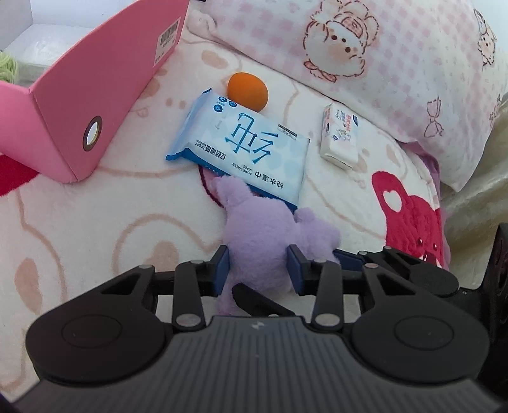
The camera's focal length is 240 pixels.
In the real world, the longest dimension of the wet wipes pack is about 4.7 inches.
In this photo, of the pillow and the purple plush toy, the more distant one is the pillow.
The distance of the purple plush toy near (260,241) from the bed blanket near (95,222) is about 4.7 inches.
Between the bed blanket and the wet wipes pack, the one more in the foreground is the bed blanket.
